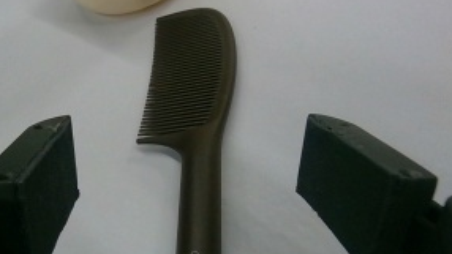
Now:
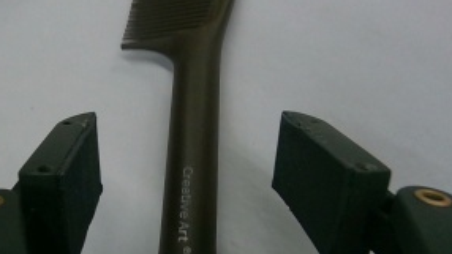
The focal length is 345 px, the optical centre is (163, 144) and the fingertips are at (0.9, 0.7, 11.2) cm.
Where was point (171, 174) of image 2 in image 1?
out of view
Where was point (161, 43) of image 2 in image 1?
[171, 138]
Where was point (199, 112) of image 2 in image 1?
[204, 200]
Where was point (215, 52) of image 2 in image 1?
[216, 147]
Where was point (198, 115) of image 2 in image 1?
[203, 203]
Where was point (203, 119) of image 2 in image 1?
[207, 206]
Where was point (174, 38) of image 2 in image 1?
[182, 134]
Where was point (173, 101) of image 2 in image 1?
[181, 190]
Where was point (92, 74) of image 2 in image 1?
[110, 165]
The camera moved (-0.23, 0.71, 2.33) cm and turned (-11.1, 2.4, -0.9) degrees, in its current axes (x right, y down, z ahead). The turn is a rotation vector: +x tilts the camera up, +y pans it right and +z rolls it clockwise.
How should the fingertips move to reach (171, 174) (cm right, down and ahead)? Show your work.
In image 1: out of view, so can't triangulate
Depth by eye ≈ 12.1 cm
Right of the camera = (x − centre x) × depth ÷ focal length = (171 − 163) × 12.1 ÷ 345 = 0.3 cm
Down from the camera = (y − centre y) × depth ÷ focal length = (174 − 144) × 12.1 ÷ 345 = 1.1 cm
Offset = (right, down, depth) − fingertips = (0.3, 1.1, 12.1) − (0.9, 0.7, 11.2) = (-0.6, 0.4, 0.9) cm
If I closed now, would that point be between the fingertips? maybe
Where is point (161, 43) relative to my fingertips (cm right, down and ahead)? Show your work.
In image 1: (171, 138)
Lens distortion: small
Corrected for the turn = (171, 138) rotated by (11.1, -2.4, 0.9) degrees = (157, 70)
Parallax in y = 70 − 43 = 27 px
Pixels from centre = 70 − 144 = -74 px
Depth = (focal length × move down − pixels from centre × move ahead) ÷ parallax = (345 × 0.71 − (-74) × 2.33) ÷ 27 = (244.95 − (-172.42)) ÷ 27 = 417.37 ÷ 27 = 15.5 cm
Right of the camera = (x − centre x) × depth ÷ focal length = (161 − 163) × 15.5 ÷ 345 = -0.1 cm
Down from the camera = (y − centre y) × depth ÷ focal length = (43 − 144) × 15.5 ÷ 345 = -4.5 cm
Offset = (right, down, depth) − fingertips = (-0.1, -4.5, 15.5) − (0.9, 0.7, 11.2) = (-1.0, -5.2, 4.3) cm
If I closed now, would that point be between the fingertips? no
